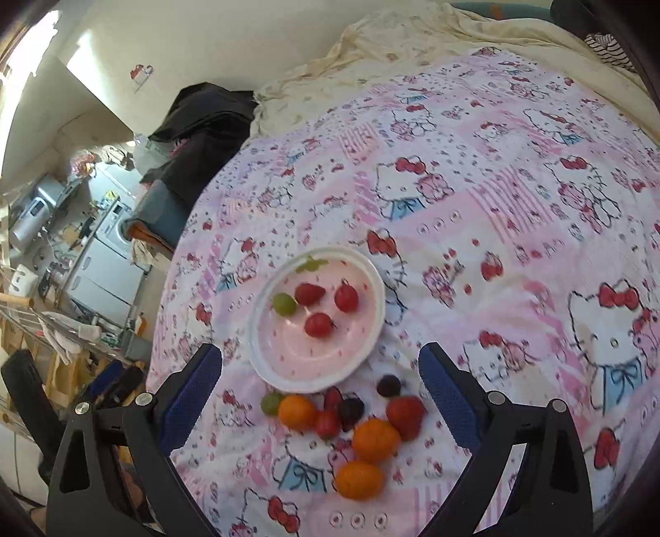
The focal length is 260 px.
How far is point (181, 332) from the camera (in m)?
0.426
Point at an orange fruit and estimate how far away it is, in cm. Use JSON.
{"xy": [376, 440], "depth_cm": 17.8}
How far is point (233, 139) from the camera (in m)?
1.012
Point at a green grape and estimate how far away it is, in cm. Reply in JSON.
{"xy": [285, 306], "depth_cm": 34.2}
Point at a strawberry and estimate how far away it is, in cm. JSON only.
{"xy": [406, 411], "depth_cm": 18.8}
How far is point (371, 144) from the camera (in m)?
0.440
